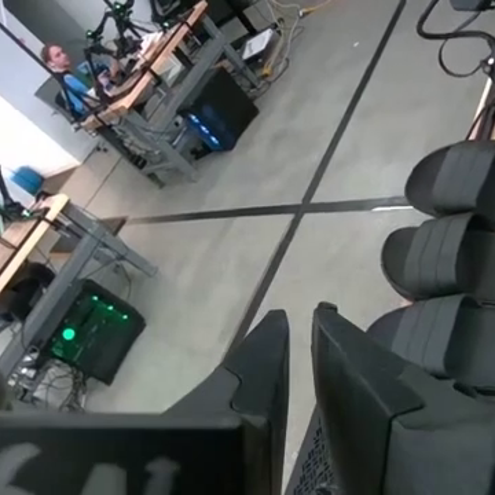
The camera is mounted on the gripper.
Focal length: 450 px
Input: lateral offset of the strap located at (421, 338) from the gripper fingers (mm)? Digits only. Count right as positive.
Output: 148
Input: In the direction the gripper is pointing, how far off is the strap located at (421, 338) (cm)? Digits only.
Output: 29.2
